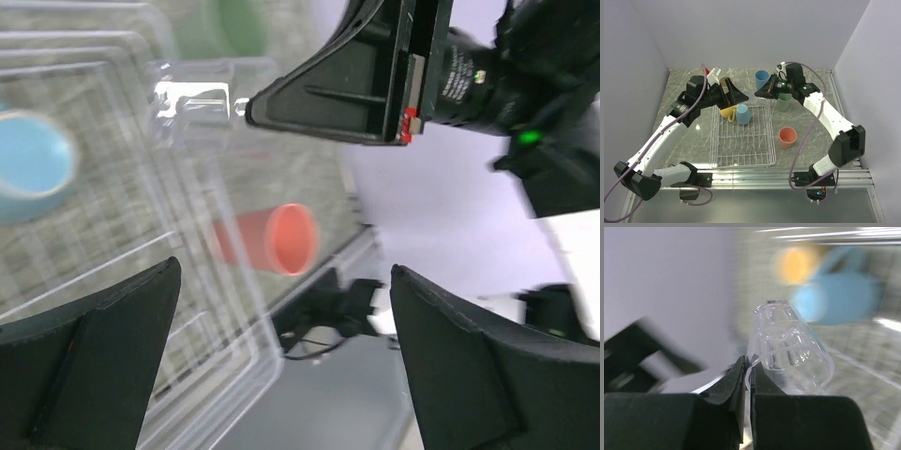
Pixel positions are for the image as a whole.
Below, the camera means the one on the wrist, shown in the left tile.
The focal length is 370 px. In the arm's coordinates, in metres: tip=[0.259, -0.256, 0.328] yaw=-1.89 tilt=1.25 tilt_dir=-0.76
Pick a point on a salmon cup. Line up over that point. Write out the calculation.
Salmon cup: at (281, 239)
Where the gripper would land: (30, 274)
Offset right in the picture ≈ 0.258 m
Offset up in the picture ≈ 0.055 m
Picture right, in the arm's axes = (cos(yaw), sin(yaw)) = (cos(-1.89), sin(-1.89)) = (-0.314, -0.949)
Picture up, in the arm's axes = (-sin(yaw), cos(yaw)) = (0.949, -0.314)
Move = offset right · picture right + offset up · picture up = 0.258 · (-0.314, -0.949) + 0.055 · (0.949, -0.314) = (-0.029, -0.262) m
New position = tip + move = (0.259, -0.256) + (-0.029, -0.262) = (0.230, -0.518) m
Distance to move = √((-0.029)² + (-0.262)²) = 0.264 m
Lined up already (within 0.02 m)? 0.264 ≥ 0.02, so no
